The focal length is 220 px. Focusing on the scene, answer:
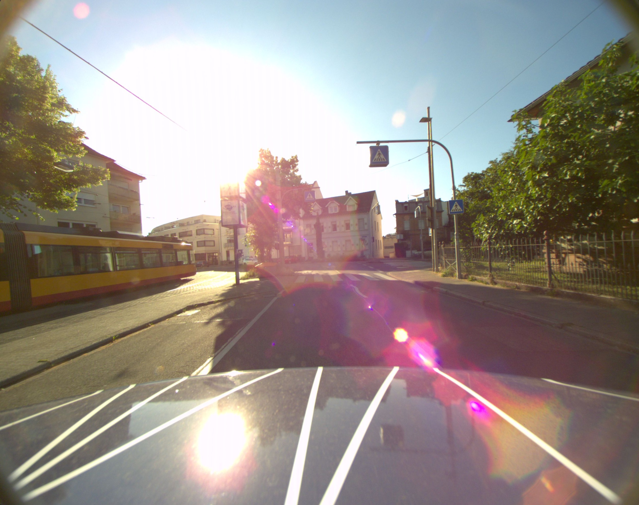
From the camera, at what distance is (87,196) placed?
76.7ft

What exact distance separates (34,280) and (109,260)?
9.92ft

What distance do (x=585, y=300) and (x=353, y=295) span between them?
598 centimetres

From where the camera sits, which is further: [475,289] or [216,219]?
[216,219]

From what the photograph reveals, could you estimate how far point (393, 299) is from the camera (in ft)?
25.5

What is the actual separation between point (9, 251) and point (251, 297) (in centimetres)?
805

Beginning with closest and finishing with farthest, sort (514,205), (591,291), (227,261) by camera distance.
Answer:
(591,291) → (514,205) → (227,261)

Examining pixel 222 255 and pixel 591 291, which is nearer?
pixel 591 291

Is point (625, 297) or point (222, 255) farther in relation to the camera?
point (222, 255)

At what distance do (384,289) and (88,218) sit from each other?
100 ft

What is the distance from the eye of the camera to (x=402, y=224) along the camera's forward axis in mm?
41004

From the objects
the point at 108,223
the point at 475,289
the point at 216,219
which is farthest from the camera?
the point at 216,219

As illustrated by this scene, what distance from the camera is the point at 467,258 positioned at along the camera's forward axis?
12.3 meters

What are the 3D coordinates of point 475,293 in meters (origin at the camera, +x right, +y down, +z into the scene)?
(5.27, 1.29, 7.62)

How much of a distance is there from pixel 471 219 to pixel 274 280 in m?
11.2

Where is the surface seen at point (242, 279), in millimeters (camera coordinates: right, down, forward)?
(-5330, 1684, 15370)

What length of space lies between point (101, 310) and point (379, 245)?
42.8 m

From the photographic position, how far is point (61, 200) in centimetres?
1341

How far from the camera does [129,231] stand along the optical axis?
1158 inches

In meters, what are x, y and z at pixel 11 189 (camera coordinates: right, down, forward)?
(-14.83, -3.11, 10.77)

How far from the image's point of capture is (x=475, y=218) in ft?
35.7

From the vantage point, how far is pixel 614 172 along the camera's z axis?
454cm

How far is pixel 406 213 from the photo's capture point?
133 ft
